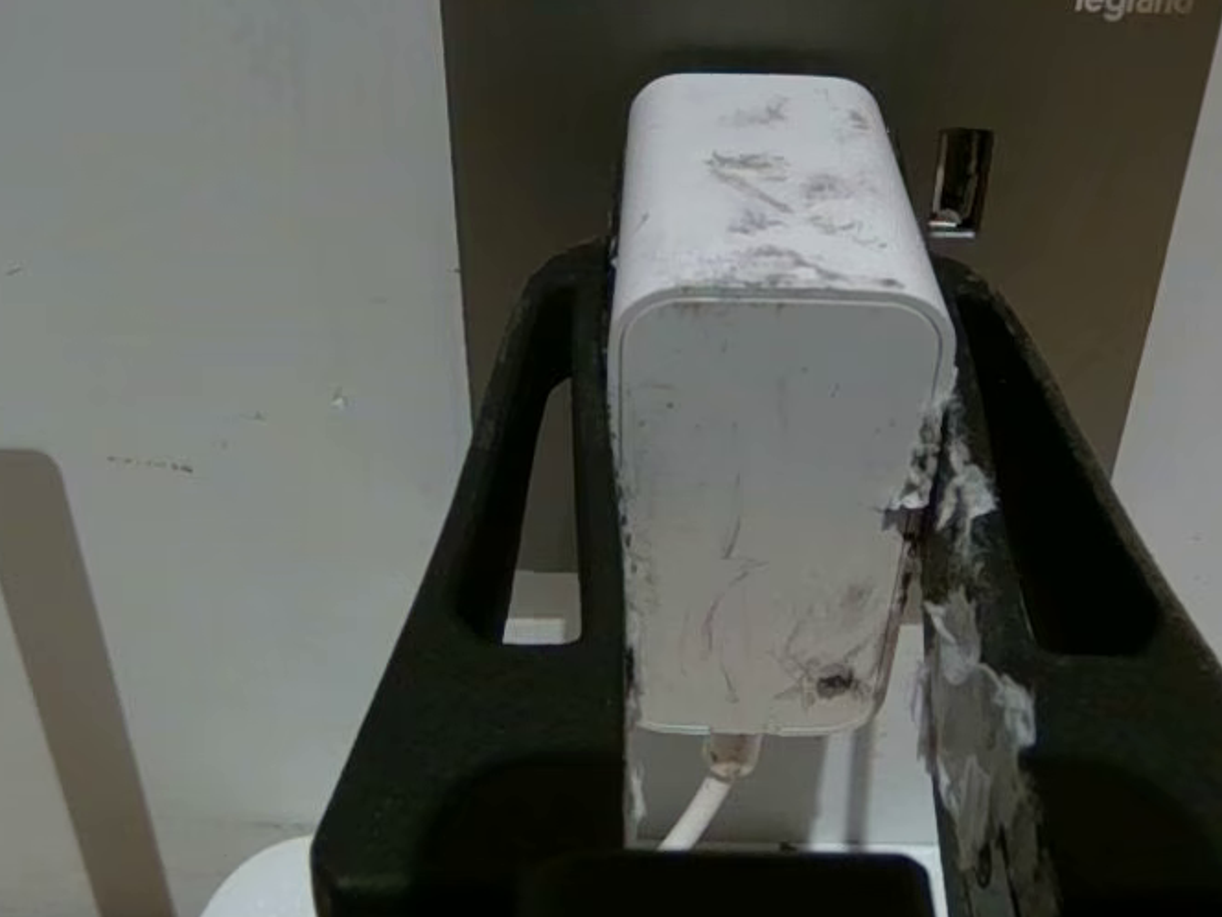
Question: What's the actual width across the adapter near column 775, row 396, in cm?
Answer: 2.8 cm

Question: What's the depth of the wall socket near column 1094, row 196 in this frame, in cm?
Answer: 15.0 cm

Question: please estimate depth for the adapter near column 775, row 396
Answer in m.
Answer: 0.105 m

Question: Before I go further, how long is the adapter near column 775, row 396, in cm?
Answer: 7.0 cm

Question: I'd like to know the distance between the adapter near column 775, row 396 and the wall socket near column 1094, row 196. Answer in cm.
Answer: 6.8 cm

